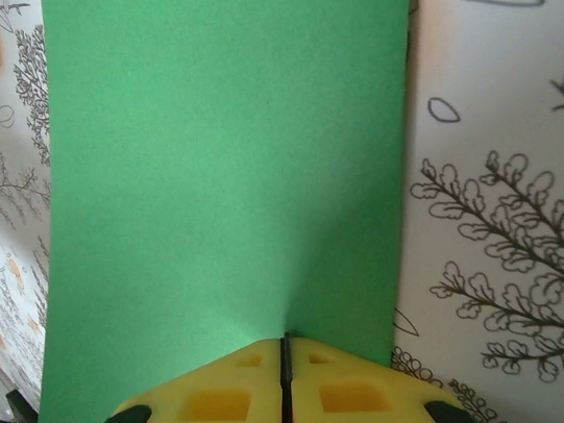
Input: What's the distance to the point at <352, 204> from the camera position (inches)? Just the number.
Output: 2.7
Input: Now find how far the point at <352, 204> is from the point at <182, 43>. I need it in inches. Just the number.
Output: 1.8
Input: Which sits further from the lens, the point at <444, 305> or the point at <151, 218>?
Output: point at <151, 218>
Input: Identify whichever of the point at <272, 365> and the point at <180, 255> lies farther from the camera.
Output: point at <180, 255>
